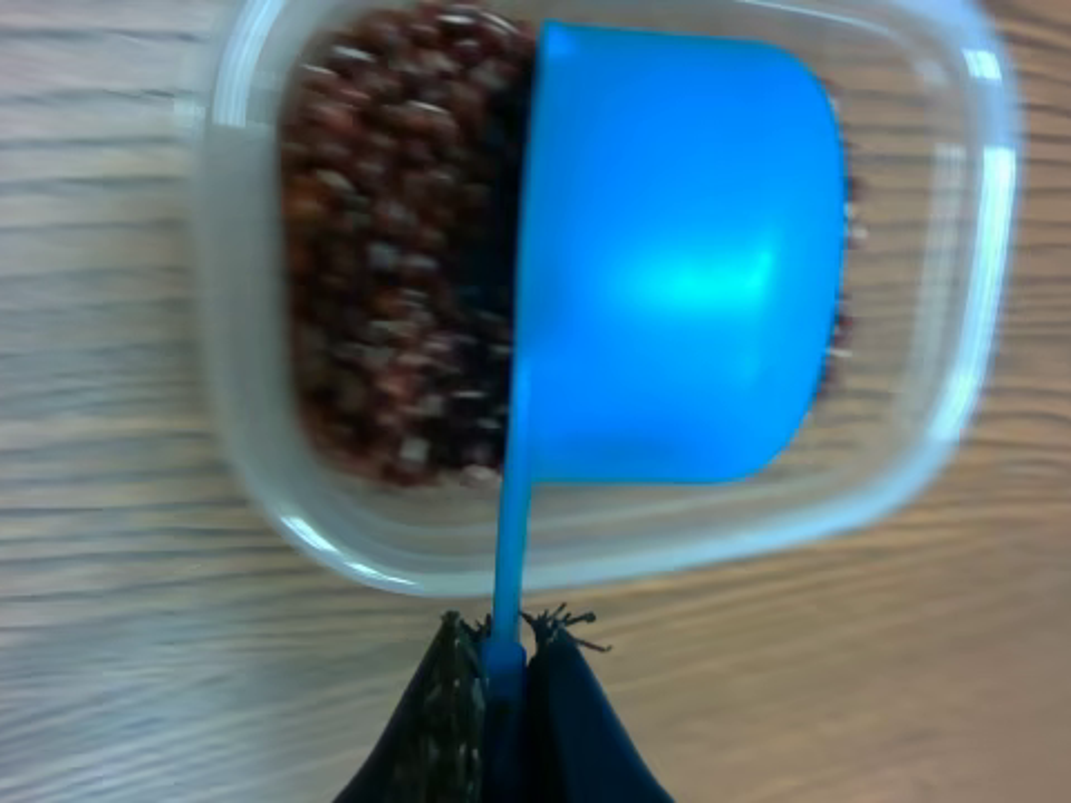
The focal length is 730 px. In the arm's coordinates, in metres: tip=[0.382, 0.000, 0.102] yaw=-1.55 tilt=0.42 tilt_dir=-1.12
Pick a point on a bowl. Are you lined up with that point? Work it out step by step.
Bowl: pixel (904, 54)
Where the gripper would land: (372, 432)
Error right in the image ~ 0.171 m
Error up in the image ~ 0.105 m
Image right, in the arm's axes = (cos(yaw), sin(yaw)) = (cos(-1.55), sin(-1.55)) = (0.021, -1.000)
Image up, in the arm's axes = (-sin(yaw), cos(yaw)) = (1.000, 0.021)
Move = error right * image right + error up * image up = 0.171 * (0.021, -1.000) + 0.105 * (1.000, 0.021) = (0.109, -0.169) m
New position = tip + move = (0.382, 0.000) + (0.109, -0.169) = (0.491, -0.169) m
Length of the move = sqrt(0.109**2 + (-0.169)**2) = 0.201 m
Lined up (within 0.02 m)? 0.201 >= 0.02, so no
